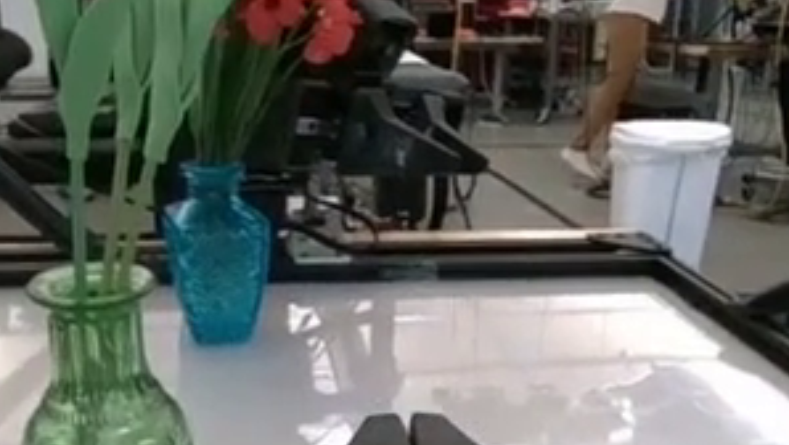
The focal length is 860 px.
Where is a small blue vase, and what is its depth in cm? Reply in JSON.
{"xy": [218, 234], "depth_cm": 60.5}
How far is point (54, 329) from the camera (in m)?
0.331
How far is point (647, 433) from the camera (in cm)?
51.0
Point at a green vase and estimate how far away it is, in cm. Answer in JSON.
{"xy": [107, 441], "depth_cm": 34.0}
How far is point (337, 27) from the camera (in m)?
0.558
